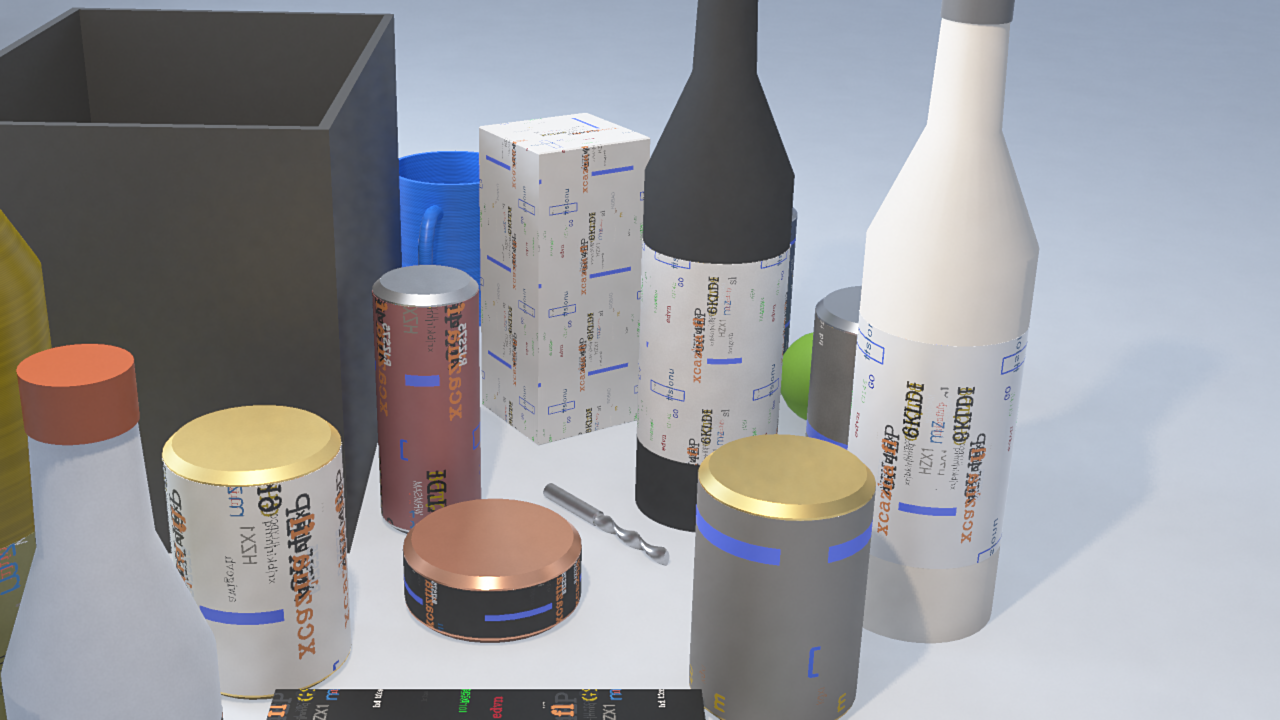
<question>Of point 322,346 and the can at 780,578, which has the smaller depth?
Options: point 322,346 | the can at 780,578</question>
<answer>the can at 780,578</answer>
<question>Of point 395,143 and the bottle at 945,346, which has the smaller depth?
Options: point 395,143 | the bottle at 945,346</question>
<answer>the bottle at 945,346</answer>
<question>Of point 907,13 and point 802,668, which has the smaller depth?
Options: point 802,668 | point 907,13</question>
<answer>point 802,668</answer>
